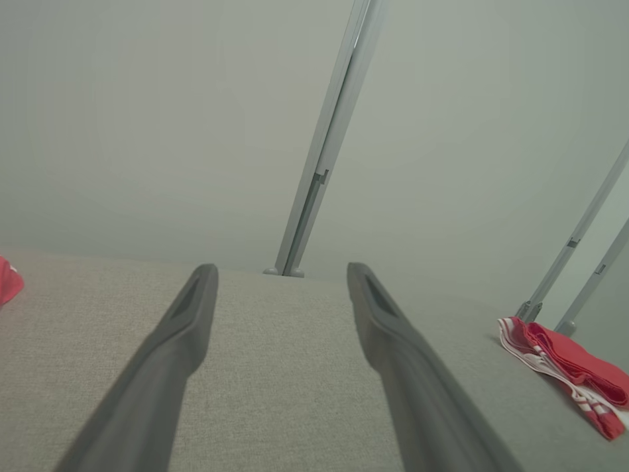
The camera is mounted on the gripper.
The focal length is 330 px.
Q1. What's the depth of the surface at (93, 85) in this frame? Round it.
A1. 0.51 m

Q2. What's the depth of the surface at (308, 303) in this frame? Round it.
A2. 0.42 m

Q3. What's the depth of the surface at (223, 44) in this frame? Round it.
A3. 0.57 m

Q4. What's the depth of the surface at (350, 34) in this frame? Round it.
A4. 0.65 m

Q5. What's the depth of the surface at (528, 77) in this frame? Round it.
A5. 0.83 m

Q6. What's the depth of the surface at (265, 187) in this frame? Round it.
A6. 0.70 m

